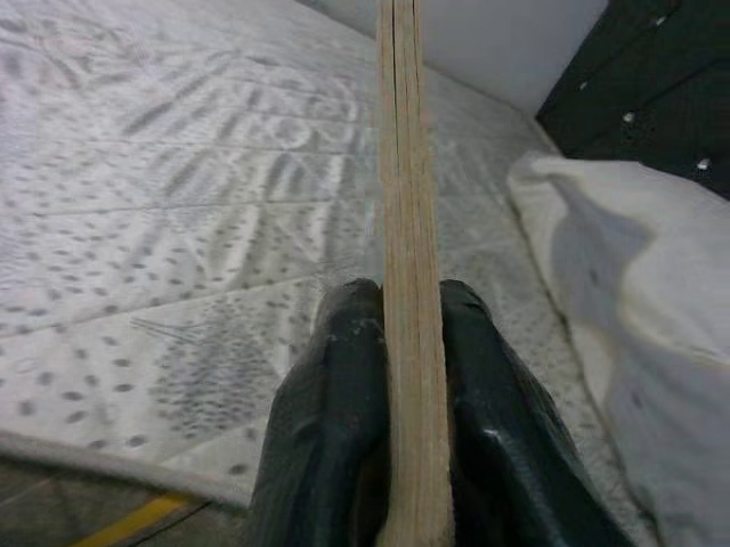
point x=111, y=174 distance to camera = 40.0 cm
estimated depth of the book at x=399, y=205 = 7.8 cm
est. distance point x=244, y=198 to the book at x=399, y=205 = 40.3 cm
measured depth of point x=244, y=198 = 45.7 cm
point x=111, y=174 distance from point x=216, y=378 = 22.2 cm
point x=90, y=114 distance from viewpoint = 45.7 cm
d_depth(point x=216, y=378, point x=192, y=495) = 5.2 cm
